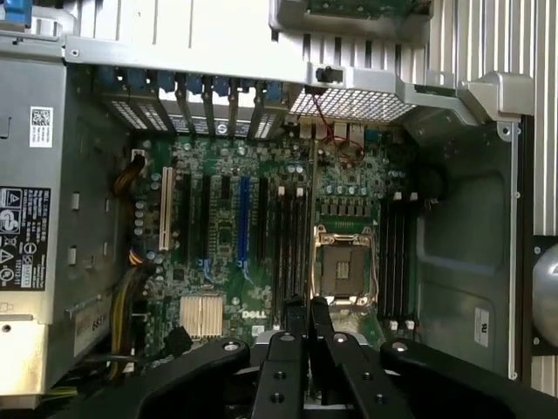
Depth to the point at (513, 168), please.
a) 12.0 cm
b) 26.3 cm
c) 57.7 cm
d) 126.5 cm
b
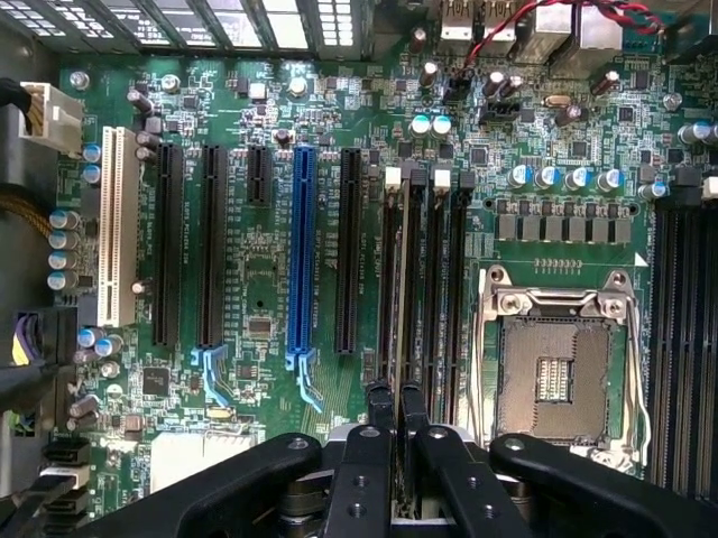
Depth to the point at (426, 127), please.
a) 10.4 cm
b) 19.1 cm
b
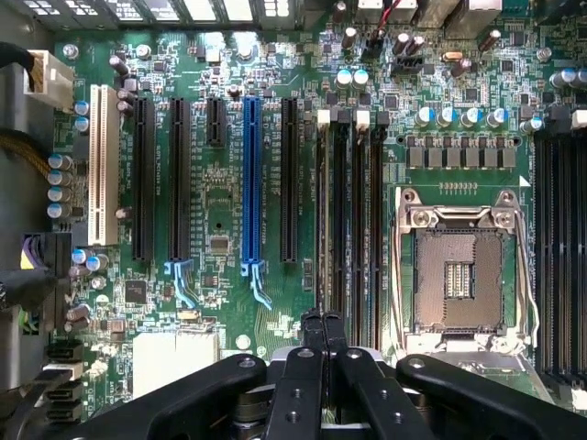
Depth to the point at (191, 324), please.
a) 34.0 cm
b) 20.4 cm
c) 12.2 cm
b
